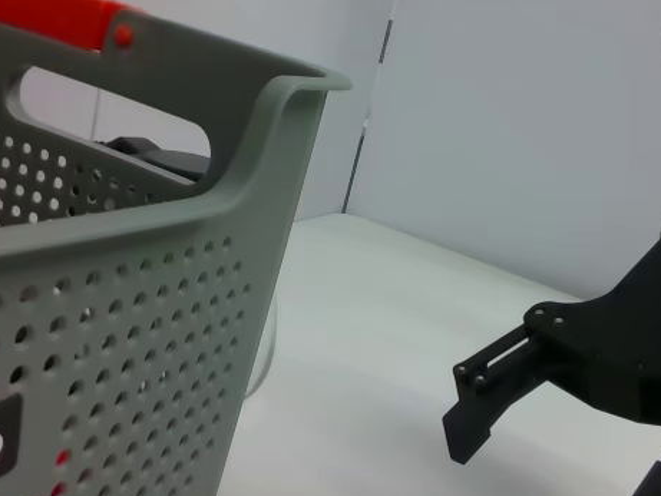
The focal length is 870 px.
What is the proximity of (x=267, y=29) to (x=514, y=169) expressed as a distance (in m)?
0.292

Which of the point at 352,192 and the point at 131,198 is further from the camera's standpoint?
the point at 352,192

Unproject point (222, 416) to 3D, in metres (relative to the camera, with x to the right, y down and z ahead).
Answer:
(-0.039, 0.061, 0.318)

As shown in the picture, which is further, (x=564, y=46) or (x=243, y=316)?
(x=564, y=46)

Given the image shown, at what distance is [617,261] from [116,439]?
669mm

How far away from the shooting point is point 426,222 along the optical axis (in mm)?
904

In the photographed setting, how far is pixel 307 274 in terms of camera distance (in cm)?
70.2

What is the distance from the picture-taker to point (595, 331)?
34.5cm

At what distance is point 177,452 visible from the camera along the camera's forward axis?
29.1cm

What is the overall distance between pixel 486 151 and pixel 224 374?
608 mm

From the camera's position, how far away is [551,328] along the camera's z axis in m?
0.354

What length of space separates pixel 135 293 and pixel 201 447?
0.093 meters

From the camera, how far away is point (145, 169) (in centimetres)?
37.8

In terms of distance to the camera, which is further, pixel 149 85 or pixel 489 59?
pixel 489 59

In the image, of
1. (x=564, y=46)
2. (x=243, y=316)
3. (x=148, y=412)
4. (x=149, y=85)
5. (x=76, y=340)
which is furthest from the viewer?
(x=564, y=46)

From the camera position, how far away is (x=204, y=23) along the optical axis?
64.0 cm

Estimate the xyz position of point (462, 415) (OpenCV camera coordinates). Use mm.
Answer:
(53, 67, 347)

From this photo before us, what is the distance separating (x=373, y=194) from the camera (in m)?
0.924

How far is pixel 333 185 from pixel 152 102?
53.2 centimetres

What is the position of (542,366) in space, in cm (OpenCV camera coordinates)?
(8.7, 4.9, 35.5)

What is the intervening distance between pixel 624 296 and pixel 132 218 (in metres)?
0.226

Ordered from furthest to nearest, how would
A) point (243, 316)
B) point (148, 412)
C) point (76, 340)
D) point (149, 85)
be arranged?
point (149, 85)
point (243, 316)
point (148, 412)
point (76, 340)

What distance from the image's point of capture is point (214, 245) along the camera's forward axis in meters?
0.264
